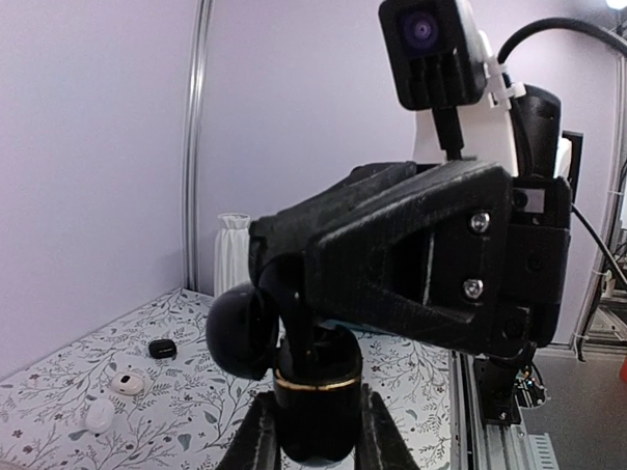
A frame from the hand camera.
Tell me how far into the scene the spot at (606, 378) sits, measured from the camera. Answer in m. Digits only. 0.536
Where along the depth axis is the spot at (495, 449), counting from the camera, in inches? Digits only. 16.0
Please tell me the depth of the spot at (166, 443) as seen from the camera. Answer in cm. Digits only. 39.8
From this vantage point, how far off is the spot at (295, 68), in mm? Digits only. 764
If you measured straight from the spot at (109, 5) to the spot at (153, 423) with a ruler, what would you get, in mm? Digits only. 758
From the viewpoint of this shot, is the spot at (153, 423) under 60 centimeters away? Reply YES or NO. YES
